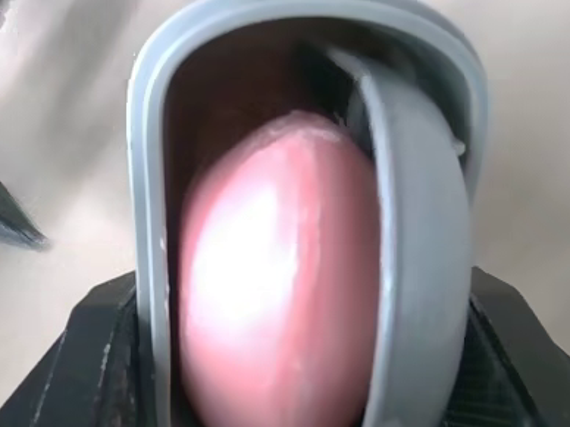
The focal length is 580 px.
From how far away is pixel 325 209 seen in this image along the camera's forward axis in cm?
5.7

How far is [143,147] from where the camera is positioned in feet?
0.196

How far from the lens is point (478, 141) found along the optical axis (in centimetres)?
7.3

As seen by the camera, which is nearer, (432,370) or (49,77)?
(432,370)

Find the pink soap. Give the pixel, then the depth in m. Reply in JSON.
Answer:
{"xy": [275, 295], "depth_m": 0.056}

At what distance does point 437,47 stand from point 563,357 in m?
0.036

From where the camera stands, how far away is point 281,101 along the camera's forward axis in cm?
6.9

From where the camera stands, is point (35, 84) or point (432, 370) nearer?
point (432, 370)

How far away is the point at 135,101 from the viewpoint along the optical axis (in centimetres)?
5.9

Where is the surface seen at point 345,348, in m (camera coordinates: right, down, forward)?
(0.006, 0.013, 0.057)

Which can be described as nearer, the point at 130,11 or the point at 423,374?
the point at 423,374

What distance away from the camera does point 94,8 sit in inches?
9.41

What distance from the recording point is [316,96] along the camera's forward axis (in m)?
0.070

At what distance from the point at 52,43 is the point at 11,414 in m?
0.231

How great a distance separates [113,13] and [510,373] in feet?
0.708

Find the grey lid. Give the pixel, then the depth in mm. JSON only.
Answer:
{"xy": [413, 236], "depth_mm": 57}

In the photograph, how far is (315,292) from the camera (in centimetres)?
5.6

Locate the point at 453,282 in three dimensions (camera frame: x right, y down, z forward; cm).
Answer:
(1.7, 0.7, 6.0)

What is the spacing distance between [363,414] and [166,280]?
26 mm
